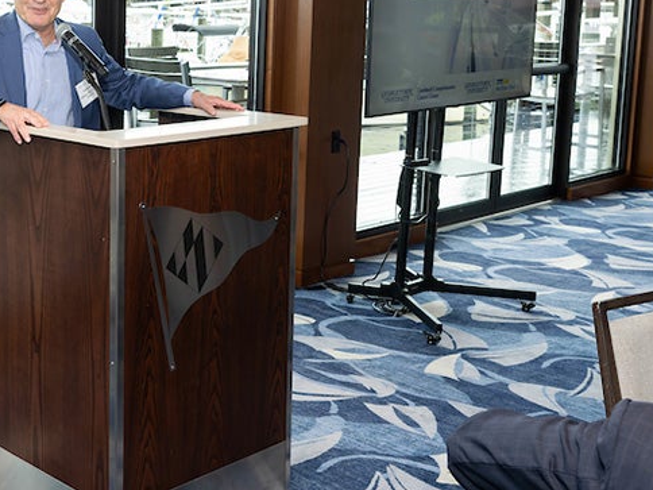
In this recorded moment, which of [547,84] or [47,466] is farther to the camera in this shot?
[547,84]

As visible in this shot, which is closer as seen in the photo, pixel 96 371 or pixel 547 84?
pixel 96 371

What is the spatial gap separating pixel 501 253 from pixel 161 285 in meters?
4.47

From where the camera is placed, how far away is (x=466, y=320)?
18.5 ft

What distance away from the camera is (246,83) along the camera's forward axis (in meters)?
6.03

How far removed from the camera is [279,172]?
10.6ft

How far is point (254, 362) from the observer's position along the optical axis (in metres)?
3.26

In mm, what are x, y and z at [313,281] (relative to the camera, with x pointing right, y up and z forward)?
(-76, -202, 6096)

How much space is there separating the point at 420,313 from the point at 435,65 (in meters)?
1.25

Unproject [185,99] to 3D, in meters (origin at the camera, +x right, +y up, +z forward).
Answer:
(-0.45, 0.46, 3.38)

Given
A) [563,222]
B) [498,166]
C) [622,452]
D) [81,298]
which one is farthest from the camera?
[563,222]

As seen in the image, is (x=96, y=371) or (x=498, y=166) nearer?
(x=96, y=371)

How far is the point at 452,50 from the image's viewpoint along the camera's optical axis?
559 cm

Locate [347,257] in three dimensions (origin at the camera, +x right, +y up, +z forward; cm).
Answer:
(12, -7, 638)

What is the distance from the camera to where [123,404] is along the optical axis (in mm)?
2847

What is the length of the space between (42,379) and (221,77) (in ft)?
10.4

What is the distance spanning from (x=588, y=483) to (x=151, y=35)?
4270 mm

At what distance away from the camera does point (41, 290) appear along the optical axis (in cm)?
297

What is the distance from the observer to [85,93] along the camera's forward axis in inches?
128

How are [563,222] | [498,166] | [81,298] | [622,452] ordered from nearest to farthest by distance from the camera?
[622,452]
[81,298]
[498,166]
[563,222]

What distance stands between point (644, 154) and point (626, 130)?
25cm

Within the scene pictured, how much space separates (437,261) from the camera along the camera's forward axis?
680cm

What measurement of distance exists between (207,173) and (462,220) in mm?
5017
